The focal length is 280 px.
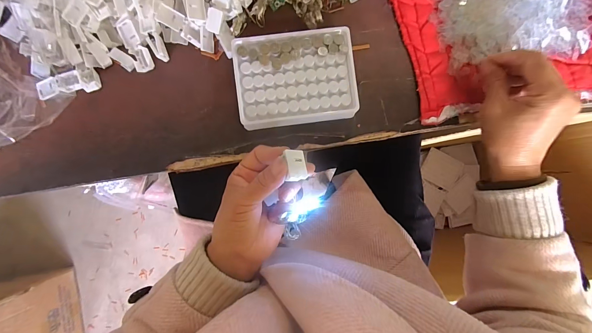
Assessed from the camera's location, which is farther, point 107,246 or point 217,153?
point 107,246

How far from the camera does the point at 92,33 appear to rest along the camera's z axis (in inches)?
12.27

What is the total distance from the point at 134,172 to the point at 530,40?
49.8cm

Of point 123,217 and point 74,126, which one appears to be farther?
point 123,217

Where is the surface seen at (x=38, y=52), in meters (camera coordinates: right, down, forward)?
(-0.297, -0.131, 0.323)

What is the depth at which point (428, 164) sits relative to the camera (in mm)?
981

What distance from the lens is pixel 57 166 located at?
328mm

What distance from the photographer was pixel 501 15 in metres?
0.328

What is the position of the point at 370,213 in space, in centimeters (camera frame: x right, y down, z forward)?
(10.6, 6.8, 40.0)

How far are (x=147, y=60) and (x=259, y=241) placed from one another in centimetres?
24.6

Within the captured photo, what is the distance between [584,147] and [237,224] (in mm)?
835

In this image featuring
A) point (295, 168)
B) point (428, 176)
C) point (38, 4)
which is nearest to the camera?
point (295, 168)

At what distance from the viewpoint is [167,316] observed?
0.274 metres

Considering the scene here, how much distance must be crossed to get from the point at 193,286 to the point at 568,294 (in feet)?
1.230

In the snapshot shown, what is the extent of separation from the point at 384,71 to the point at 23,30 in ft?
1.374

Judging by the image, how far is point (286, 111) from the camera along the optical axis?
0.309 meters

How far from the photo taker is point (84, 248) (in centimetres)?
102.5

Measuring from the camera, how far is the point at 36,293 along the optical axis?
854 mm

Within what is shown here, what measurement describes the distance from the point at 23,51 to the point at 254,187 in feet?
1.060

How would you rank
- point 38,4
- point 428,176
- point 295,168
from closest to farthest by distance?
1. point 295,168
2. point 38,4
3. point 428,176

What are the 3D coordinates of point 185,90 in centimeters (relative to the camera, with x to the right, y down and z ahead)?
(-13.3, -9.2, 33.9)

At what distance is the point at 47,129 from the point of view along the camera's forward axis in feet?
1.052

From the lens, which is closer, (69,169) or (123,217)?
(69,169)
